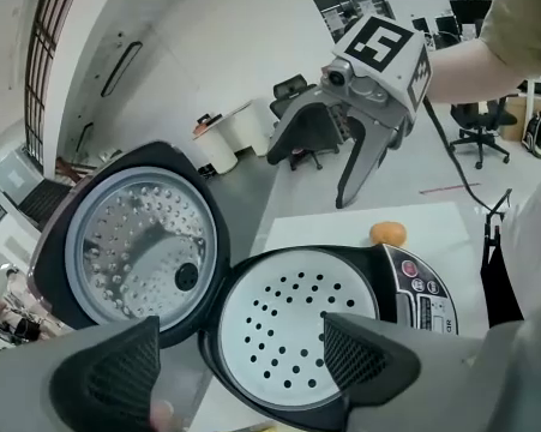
How far away from the viewer does the plate at (304, 330) sit? Roughly is fine.
25 centimetres
Check if the point at (94, 318) is closer to camera than the lid at (148, 250). Return a boolean.
True
Estimate the true distance between the plate at (304, 330) and the point at (244, 87). Roughly is fine.
280 centimetres
Checking: how far is the point at (124, 216) from my camera right now? Roughly is fine.
17 centimetres
Between the point at (251, 215) and the point at (236, 142), what's closest to the camera?
The point at (251, 215)
From the camera, how far is the point at (125, 205)? Roughly is fine.
17 centimetres
What depth does the camera see the point at (143, 96) at? Roughly is fine.
234 centimetres
Estimate the distance from the camera to the point at (244, 87). Roughly is fine.
221 centimetres
